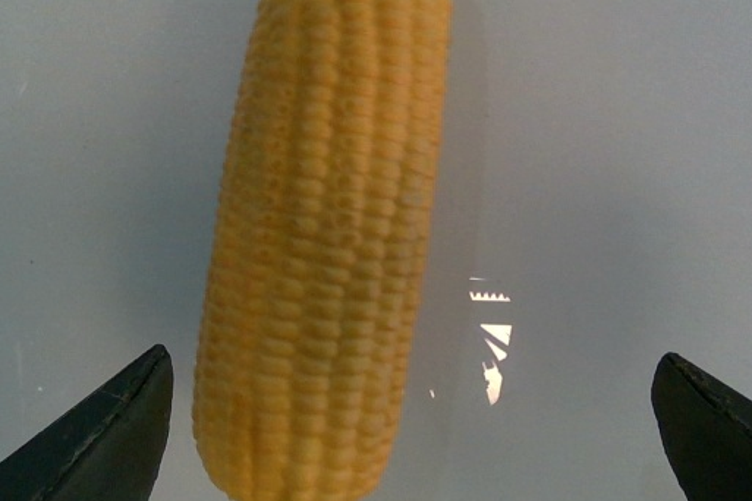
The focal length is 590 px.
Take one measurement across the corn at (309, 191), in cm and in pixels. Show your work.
Physical size ~ 4.6 cm
Endpoints: (223, 179), (429, 208)
Apparent size = sqrt((429 - 223)**2 + (208 - 179)**2) = 208 px
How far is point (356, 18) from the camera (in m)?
0.119
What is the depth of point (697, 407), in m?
0.089
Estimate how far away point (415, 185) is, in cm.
12.4
